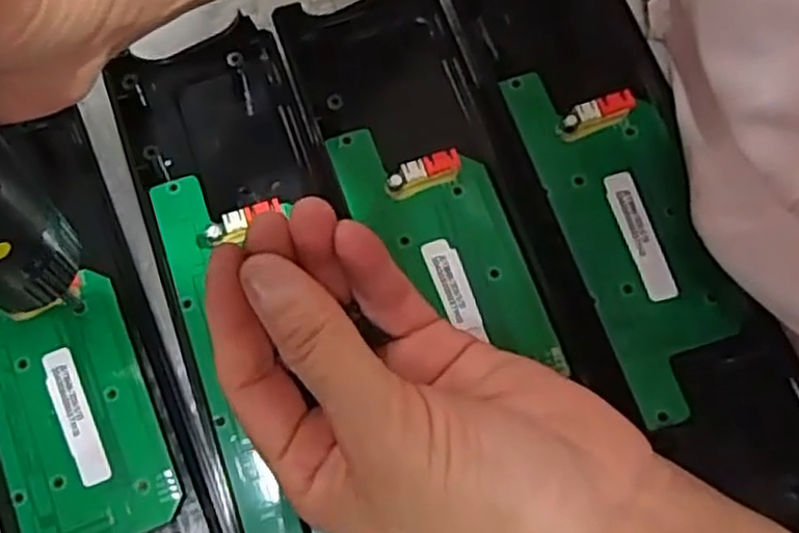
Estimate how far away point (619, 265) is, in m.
0.264
